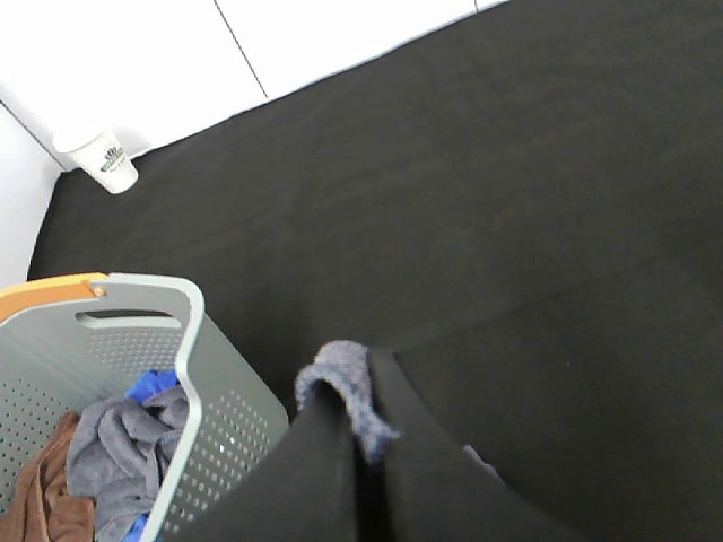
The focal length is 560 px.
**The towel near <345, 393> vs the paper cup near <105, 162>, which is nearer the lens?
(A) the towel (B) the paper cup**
(A)

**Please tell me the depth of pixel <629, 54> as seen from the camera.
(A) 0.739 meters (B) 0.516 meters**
(A)

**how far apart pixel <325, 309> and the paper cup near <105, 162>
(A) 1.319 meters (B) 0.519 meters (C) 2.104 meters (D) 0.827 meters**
(B)

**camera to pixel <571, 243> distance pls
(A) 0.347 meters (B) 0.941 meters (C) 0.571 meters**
(C)

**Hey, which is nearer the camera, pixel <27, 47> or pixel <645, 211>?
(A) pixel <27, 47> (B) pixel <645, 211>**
(B)

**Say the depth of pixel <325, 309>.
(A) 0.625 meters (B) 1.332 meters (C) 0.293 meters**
(A)

